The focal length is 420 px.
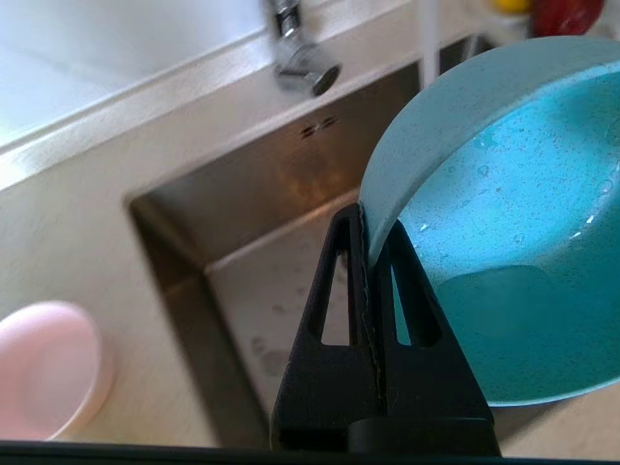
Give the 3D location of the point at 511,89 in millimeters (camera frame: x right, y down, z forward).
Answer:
(43, -30, 88)

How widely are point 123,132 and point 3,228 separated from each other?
0.554 feet

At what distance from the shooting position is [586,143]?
143mm

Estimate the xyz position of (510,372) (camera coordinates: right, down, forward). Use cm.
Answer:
(7.2, 5.1, 14.8)

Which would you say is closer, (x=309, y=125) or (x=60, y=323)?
(x=60, y=323)

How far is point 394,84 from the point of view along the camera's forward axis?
1.724 ft

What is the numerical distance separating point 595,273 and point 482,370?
0.056 meters

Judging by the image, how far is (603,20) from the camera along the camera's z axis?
0.501m

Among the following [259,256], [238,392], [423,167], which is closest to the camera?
[423,167]

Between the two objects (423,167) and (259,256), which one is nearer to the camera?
(423,167)

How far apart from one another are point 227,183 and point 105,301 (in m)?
0.198

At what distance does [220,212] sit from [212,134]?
0.112 metres

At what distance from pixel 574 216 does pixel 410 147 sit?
9.7 centimetres

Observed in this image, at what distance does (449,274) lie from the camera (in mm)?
176

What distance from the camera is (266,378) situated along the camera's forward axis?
0.581 m

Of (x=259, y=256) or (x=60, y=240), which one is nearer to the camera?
(x=60, y=240)

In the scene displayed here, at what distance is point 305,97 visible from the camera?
1.610 ft

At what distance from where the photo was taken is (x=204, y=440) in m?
0.347

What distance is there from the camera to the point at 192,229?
56.4 cm

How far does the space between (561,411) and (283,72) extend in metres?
0.405

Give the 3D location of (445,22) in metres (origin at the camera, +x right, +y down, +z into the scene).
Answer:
(0.170, -0.263, 0.521)

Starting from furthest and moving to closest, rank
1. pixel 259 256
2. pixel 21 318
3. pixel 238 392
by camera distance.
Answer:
pixel 259 256 > pixel 238 392 > pixel 21 318

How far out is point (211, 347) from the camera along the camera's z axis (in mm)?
492
